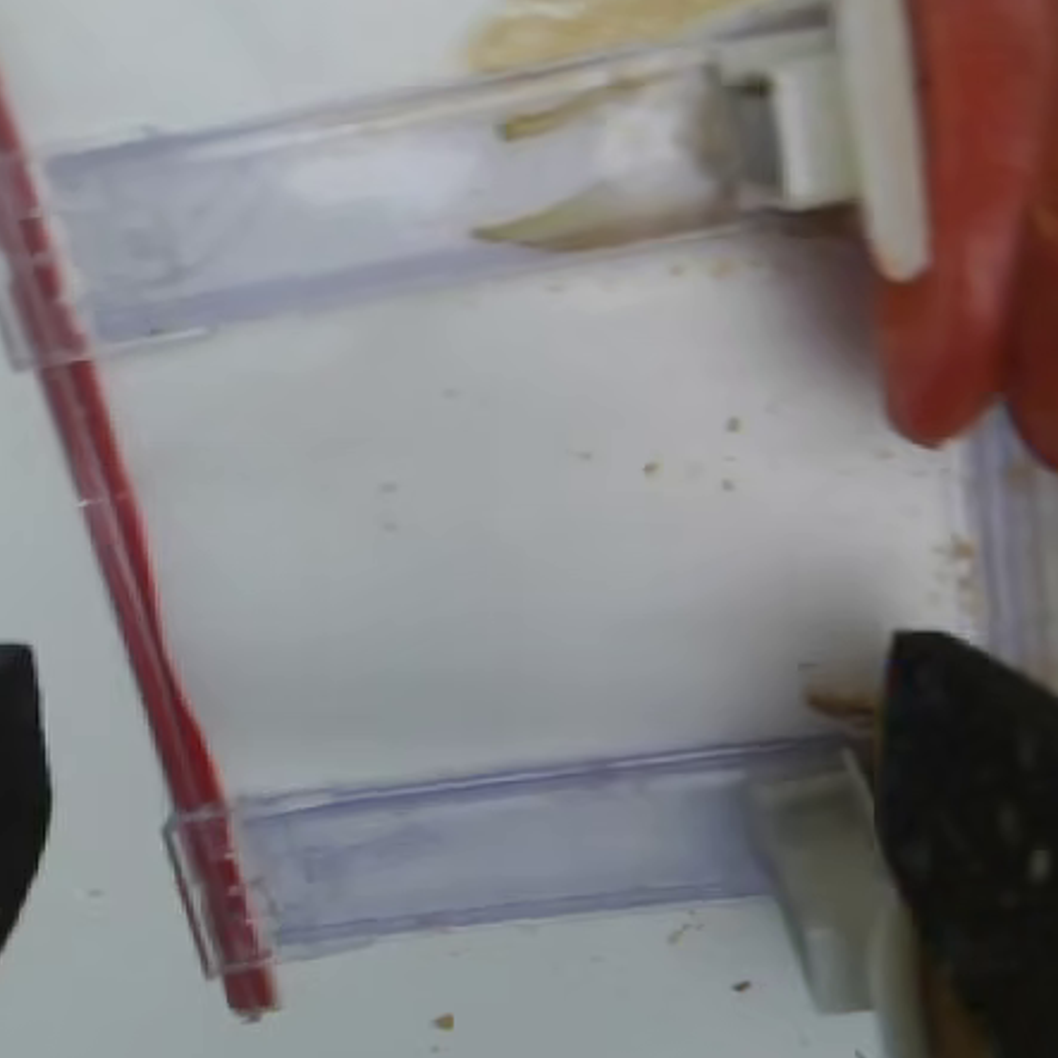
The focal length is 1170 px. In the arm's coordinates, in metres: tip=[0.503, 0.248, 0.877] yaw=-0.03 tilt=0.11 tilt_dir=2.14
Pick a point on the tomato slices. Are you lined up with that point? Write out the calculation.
Tomato slices: pixel (1040, 199)
Spot straight below the gripper: (489, 439)
Offset right in the image ≈ 0.077 m
Offset up in the image ≈ 0.048 m
Image right, in the arm's axes = (cos(yaw), sin(yaw)) = (cos(-0.03), sin(-0.03)) = (1.000, -0.030)
Image up, in the arm's axes = (-sin(yaw), cos(yaw)) = (0.030, 1.000)
Move = offset right × image right + offset up × image up = 0.077 × (1.000, -0.030) + 0.048 × (0.030, 1.000) = (0.078, 0.046) m
Target = tip + move = (0.503, 0.248) + (0.078, 0.046) = (0.581, 0.294) m
Length of the move = √(0.078² + 0.046²) = 0.091 m
Lined up (within 0.02 m)? 0.091 ≥ 0.02, so no
